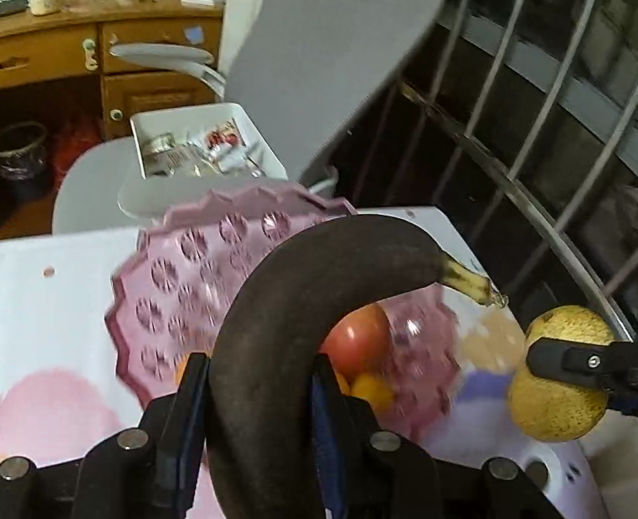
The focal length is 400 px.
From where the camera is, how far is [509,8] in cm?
48.0

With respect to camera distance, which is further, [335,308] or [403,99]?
[403,99]

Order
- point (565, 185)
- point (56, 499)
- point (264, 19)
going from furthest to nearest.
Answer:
point (264, 19) > point (565, 185) > point (56, 499)

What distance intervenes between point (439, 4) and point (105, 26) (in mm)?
812

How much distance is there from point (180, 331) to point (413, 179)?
0.611 m

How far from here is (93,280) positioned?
13.26 inches

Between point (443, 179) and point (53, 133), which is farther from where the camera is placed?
point (53, 133)

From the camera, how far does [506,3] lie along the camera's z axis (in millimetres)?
481

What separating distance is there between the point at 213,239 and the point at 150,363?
0.140 metres

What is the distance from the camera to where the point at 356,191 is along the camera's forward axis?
3.239 feet

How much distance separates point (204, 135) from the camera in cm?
80.6

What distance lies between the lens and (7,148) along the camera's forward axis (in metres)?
1.059

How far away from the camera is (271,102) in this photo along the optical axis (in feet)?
2.231

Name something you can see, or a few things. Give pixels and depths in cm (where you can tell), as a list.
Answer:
- table [9,279]: 30.5 cm
- grey chair [319,40]: 57.6 cm
- blackened banana [286,343]: 10.4 cm
- red round fruit [358,337]: 28.8 cm
- dark bin [19,156]: 103.3 cm
- pink glass bowl [163,293]

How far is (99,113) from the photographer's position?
1180 mm

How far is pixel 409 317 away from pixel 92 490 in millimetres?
316

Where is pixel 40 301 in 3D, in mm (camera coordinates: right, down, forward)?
(-257, 39, 304)

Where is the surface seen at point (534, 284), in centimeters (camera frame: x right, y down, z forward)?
(33.3, 3.7, 54.7)
